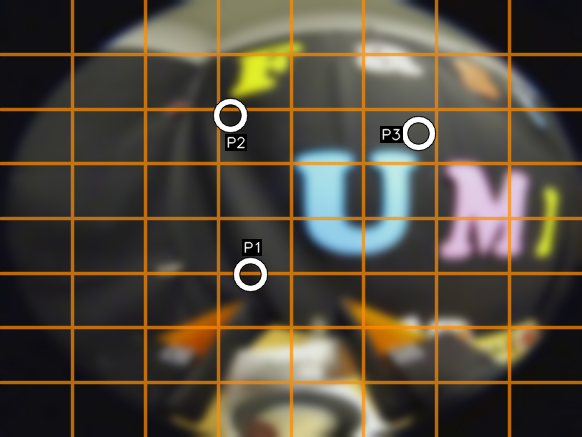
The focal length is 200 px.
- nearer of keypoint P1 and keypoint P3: keypoint P3
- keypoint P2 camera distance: 58.5 centimeters
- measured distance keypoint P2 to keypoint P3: 61.3 centimeters
